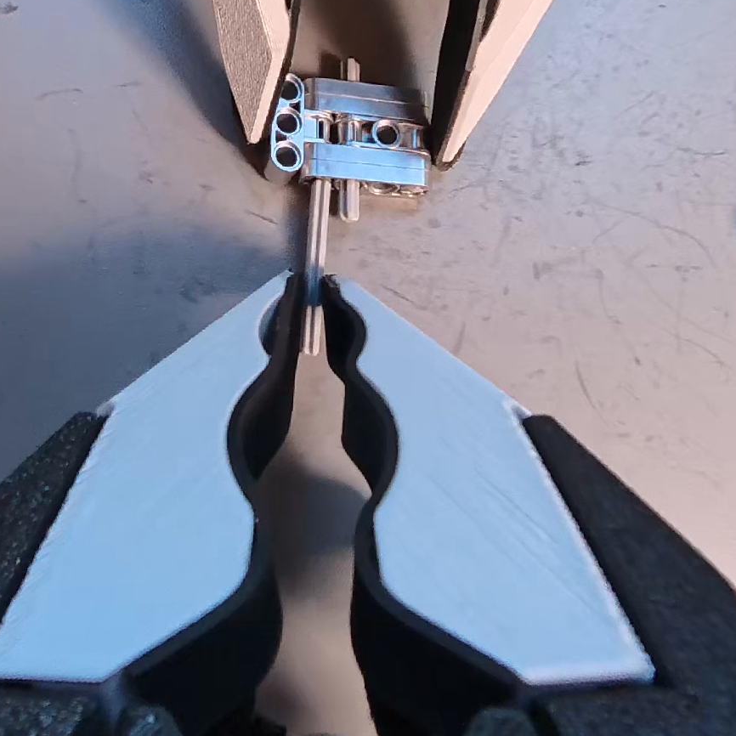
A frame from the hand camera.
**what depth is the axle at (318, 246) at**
153 mm

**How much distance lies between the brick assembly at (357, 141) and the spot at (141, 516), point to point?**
107 mm

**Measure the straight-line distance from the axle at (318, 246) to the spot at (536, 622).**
102 mm

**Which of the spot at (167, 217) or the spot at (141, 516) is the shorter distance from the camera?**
The spot at (141, 516)

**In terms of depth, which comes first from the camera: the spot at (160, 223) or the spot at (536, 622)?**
The spot at (536, 622)

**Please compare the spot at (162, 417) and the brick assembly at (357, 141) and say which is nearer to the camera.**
The spot at (162, 417)

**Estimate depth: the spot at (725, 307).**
181 mm

